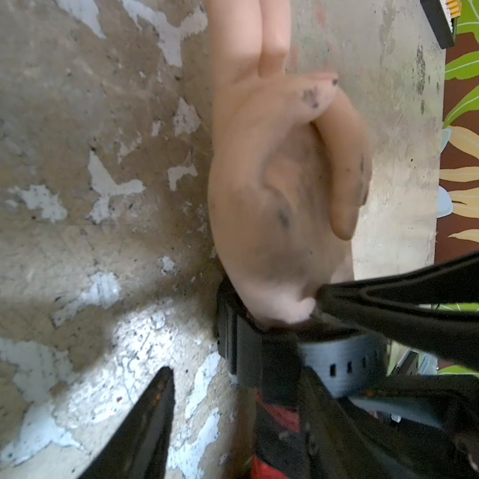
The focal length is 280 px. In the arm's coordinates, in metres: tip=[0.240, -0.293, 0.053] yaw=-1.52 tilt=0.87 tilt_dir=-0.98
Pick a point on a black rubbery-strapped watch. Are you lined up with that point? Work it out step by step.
Black rubbery-strapped watch: at (268, 357)
Where the gripper would land if lowered straight down: (170, 341)
Error right in the image ≈ 0.013 m
Error up in the image ≈ 0.004 m
Image right, in the arm's axes = (cos(yaw), sin(yaw)) = (cos(-1.52), sin(-1.52)) = (0.051, -0.999)
Image up, in the arm's axes = (-sin(yaw), cos(yaw)) = (0.999, 0.051)
Move = error right · image right + error up · image up = 0.013 · (0.051, -0.999) + 0.004 · (0.999, 0.051) = (0.005, -0.013) m
Goal = tip + move = (0.240, -0.293) + (0.005, -0.013) = (0.245, -0.306) m
Distance to move = √(0.005² + (-0.013)²) = 0.014 m
Lined up (within 0.02 m)? 0.014 < 0.02, so yes
